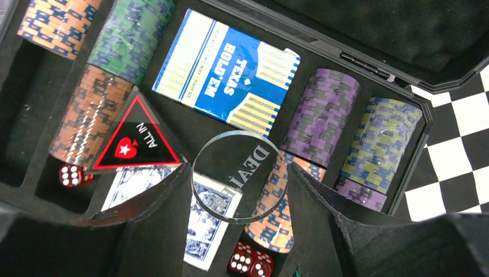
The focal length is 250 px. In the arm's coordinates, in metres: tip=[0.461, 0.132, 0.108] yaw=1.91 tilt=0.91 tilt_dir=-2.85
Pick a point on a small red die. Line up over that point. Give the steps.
Small red die: pixel (262, 265)
Going straight down, the gripper lands at: (238, 163)
Error right in the picture ≈ 0.019 m
Error up in the picture ≈ -0.083 m
Picture right, in the arm's axes = (cos(yaw), sin(yaw)) = (cos(1.91), sin(1.91)) = (-0.333, 0.943)
Picture up, in the arm's axes = (-sin(yaw), cos(yaw)) = (-0.943, -0.333)
Move = error right × picture right + error up × picture up = 0.019 × (-0.333, 0.943) + (-0.083) × (-0.943, -0.333) = (0.072, 0.046) m
Goal = tip + move = (0.461, 0.132) + (0.072, 0.046) = (0.533, 0.178) m
Distance to move = √(0.072² + 0.046²) = 0.085 m
Lined up already (within 0.02 m)? 0.085 ≥ 0.02, so no
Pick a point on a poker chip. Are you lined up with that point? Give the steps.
Poker chip: pixel (391, 118)
Going straight down, the gripper lands at: (238, 163)
Error right in the picture ≈ 0.111 m
Error up in the picture ≈ 0.033 m
Picture right, in the arm's axes = (cos(yaw), sin(yaw)) = (cos(1.91), sin(1.91)) = (-0.333, 0.943)
Picture up, in the arm's axes = (-sin(yaw), cos(yaw)) = (-0.943, -0.333)
Move = error right × picture right + error up × picture up = 0.111 × (-0.333, 0.943) + 0.033 × (-0.943, -0.333) = (-0.068, 0.094) m
Goal = tip + move = (0.461, 0.132) + (-0.068, 0.094) = (0.393, 0.226) m
Distance to move = √((-0.068)² + 0.094²) = 0.116 m
Lined up (within 0.02 m)? 0.116 ≥ 0.02, so no
